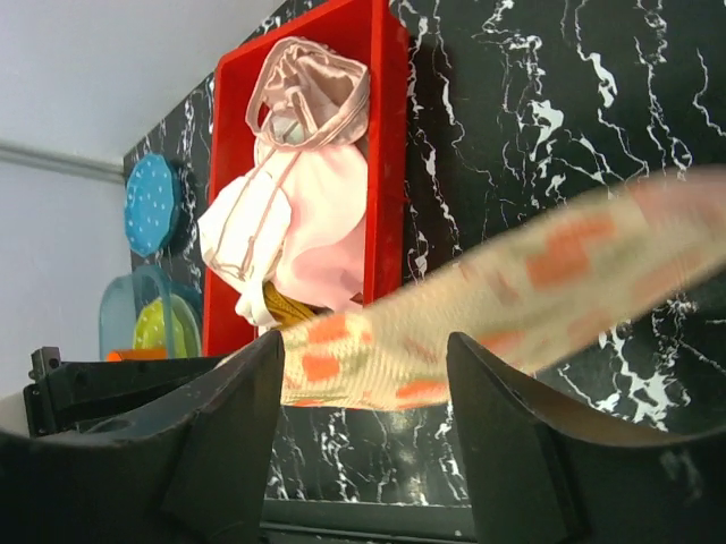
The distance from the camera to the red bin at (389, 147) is 0.47m.
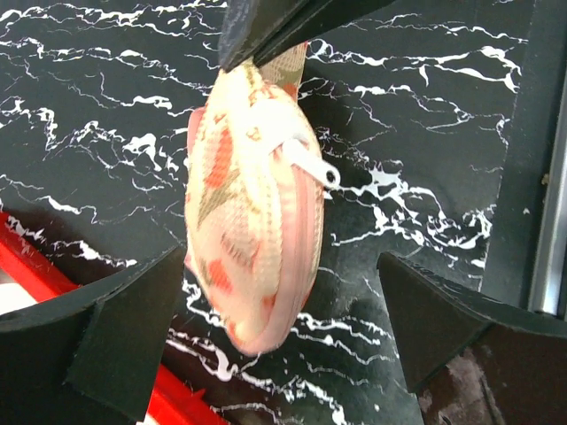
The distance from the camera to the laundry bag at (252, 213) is 0.12m.
